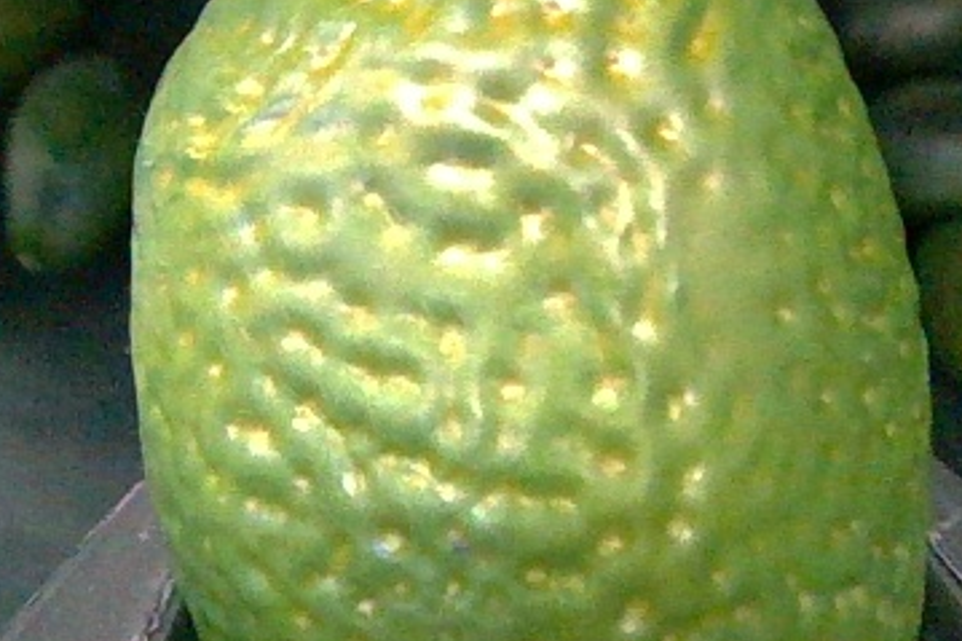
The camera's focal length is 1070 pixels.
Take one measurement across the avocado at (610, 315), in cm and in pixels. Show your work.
Physical size: about 5.3 cm
Edges: (132, 315), (917, 315)
Size in the image = 917 - 132 = 785 px
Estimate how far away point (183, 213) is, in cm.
6.8
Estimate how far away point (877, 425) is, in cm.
6.6
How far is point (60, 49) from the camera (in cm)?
47.1
